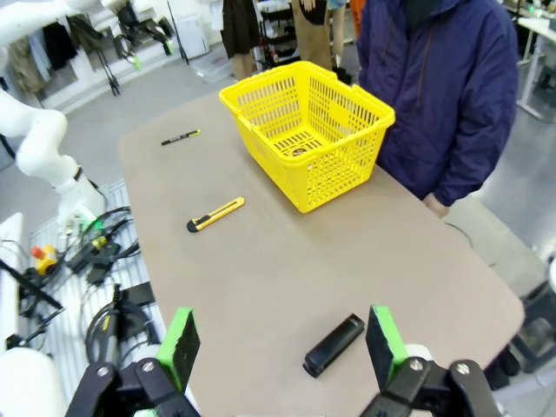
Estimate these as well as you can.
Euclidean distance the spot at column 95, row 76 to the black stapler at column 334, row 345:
441.7 cm
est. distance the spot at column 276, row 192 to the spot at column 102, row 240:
57.9 cm
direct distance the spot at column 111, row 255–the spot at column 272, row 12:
272.6 cm
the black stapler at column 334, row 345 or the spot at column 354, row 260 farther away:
The spot at column 354, row 260
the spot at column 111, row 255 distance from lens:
85.3 cm
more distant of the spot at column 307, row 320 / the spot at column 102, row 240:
The spot at column 102, row 240
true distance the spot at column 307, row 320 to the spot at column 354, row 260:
15.1 cm
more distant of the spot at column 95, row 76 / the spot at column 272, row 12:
The spot at column 95, row 76
